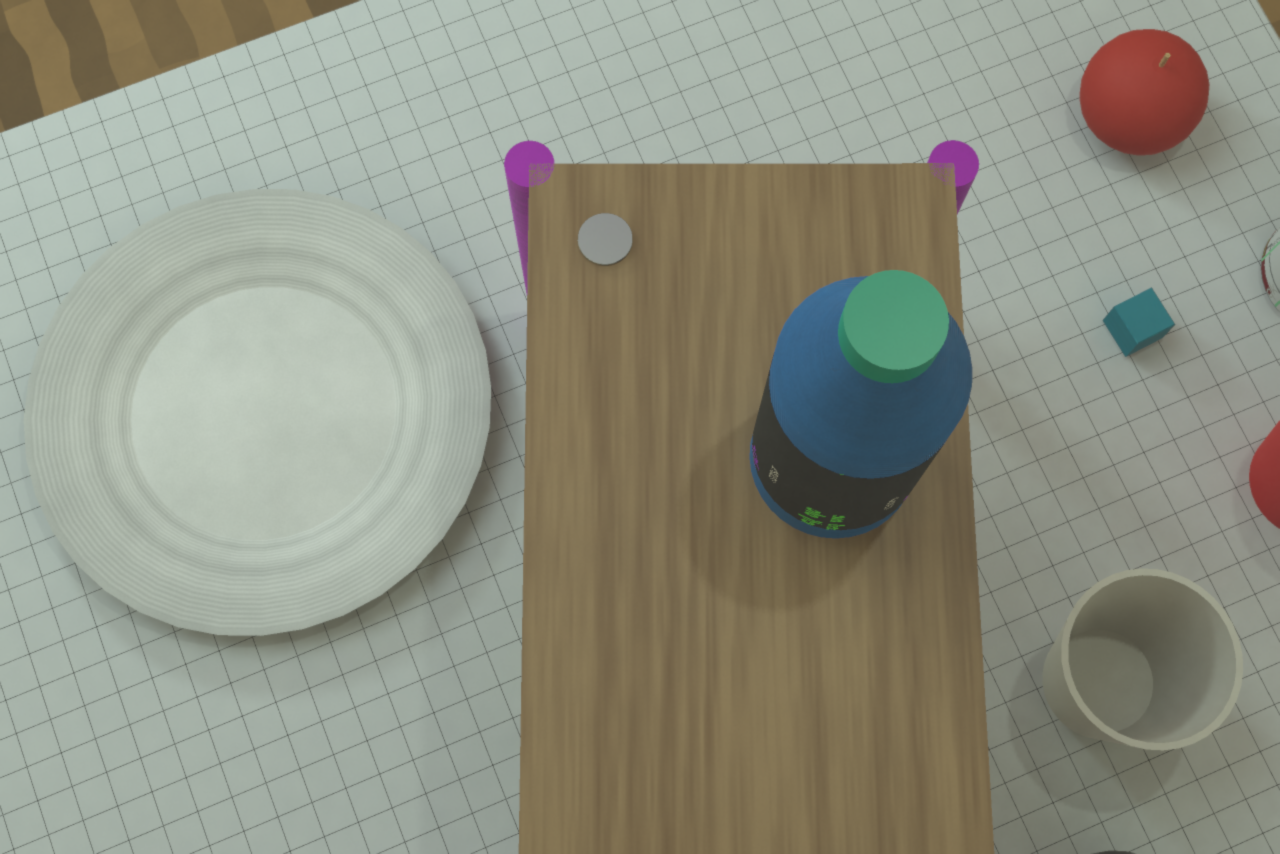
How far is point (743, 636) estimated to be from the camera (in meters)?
0.607

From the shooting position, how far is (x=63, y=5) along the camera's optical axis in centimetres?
174.7

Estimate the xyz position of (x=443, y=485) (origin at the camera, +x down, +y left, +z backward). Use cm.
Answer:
(2.8, 9.5, -80.7)

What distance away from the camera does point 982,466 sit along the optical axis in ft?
2.707

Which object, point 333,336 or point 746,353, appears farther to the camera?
point 333,336

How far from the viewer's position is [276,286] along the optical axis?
0.844 meters

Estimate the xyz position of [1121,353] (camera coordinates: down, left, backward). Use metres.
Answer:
(-0.037, -0.242, -0.841)

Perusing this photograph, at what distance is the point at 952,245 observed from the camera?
64.8cm

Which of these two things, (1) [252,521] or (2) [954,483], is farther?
(1) [252,521]

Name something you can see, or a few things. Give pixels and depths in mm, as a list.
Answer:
- coin (605, 239): 646 mm
- plate (257, 412): 827 mm

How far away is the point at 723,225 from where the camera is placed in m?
0.650

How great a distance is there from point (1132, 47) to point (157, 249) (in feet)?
1.626

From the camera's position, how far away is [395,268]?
83.7 cm

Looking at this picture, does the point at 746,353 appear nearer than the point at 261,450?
Yes

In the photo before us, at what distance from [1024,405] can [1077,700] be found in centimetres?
17.6

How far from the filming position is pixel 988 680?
79.7cm

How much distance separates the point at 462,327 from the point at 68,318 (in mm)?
195

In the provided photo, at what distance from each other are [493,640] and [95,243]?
29.1 cm
